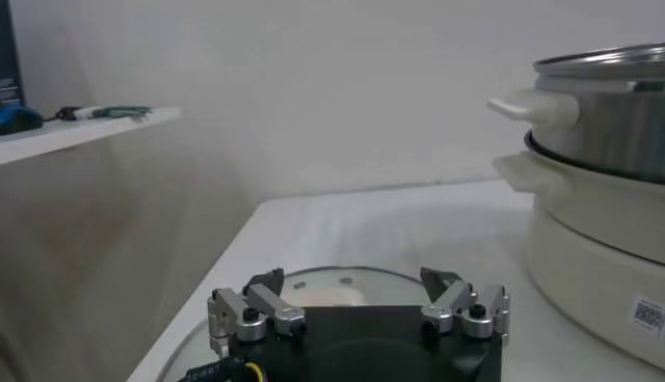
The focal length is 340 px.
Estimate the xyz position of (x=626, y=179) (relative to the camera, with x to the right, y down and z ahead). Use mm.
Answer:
(189, -11, 219)

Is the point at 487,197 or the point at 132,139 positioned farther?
the point at 132,139

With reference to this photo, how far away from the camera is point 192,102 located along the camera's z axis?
0.67 m

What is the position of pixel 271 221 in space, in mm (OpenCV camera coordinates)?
(-108, 44, 608)

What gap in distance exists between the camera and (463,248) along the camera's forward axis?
44.1 cm

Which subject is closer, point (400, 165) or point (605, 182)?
point (605, 182)

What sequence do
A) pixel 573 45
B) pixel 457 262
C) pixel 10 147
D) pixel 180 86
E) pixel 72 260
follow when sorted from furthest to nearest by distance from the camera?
pixel 72 260
pixel 180 86
pixel 573 45
pixel 457 262
pixel 10 147

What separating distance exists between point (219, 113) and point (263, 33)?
173mm

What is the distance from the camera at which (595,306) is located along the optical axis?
0.27 meters

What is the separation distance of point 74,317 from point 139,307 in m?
0.20

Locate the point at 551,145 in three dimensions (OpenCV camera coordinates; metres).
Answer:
(0.181, -0.042, 0.282)

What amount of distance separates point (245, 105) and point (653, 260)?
62.1cm

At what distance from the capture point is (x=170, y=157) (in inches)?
28.17

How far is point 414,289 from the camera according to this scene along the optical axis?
0.36 meters

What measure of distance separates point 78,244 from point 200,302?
61.3 cm

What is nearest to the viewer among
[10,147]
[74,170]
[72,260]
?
[10,147]

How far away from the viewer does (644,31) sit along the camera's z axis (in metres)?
0.54

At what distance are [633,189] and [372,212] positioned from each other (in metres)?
0.39

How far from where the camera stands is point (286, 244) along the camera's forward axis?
51.9cm

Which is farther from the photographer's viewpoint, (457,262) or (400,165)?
(400,165)

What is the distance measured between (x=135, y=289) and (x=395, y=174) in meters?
0.69

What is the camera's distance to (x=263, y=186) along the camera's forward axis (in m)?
0.72

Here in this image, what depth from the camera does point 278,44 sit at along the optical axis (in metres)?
0.62
